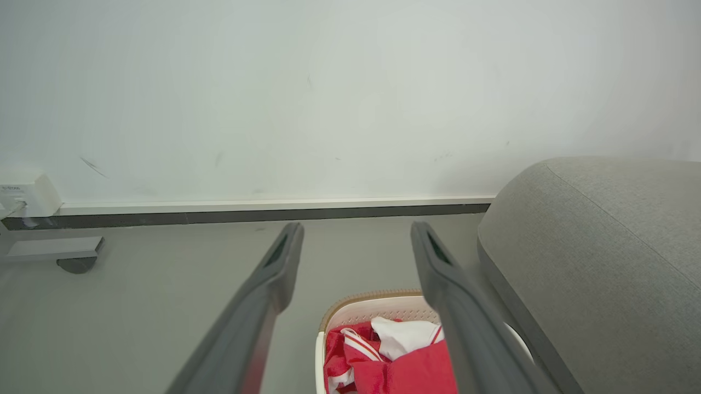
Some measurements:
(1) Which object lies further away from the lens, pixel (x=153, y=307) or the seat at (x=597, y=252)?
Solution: Pixel (x=153, y=307)
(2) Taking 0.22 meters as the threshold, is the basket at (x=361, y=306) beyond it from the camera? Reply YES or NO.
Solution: YES
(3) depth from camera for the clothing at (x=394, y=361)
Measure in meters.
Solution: 0.350 meters
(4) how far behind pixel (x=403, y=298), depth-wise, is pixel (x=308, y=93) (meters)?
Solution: 0.108 meters
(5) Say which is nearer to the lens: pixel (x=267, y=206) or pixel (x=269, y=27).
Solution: Pixel (x=269, y=27)
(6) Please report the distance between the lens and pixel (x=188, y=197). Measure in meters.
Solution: 0.672 meters
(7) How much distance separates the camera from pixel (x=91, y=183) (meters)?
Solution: 0.597 meters
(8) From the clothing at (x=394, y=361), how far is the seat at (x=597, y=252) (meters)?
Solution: 0.351 meters
